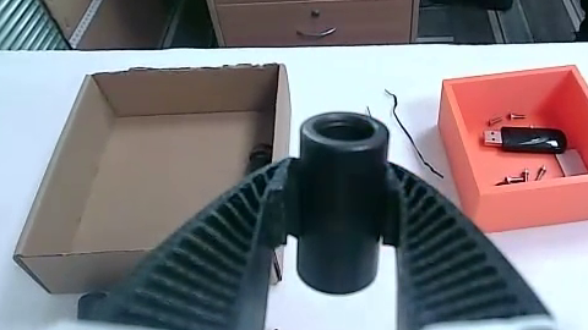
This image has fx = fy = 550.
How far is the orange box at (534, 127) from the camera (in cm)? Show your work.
True span: about 10.9 cm
Edges: (528, 72), (547, 224)
Span in pixels = sqrt((547 - 528)^2 + (224 - 72)^2) = 153 px
Depth = focal length * true span / span in pixels = 550 * 10.9 / 153 = 39.2 cm
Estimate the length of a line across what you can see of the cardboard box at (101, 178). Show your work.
True span: about 18.6 cm
Edges: (19, 240), (253, 66)
Span in pixels = sqrt((253 - 19)^2 + (240 - 66)^2) = 292 px
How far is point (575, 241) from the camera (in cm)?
36.2
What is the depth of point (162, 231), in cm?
37.6
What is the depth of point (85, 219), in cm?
38.7
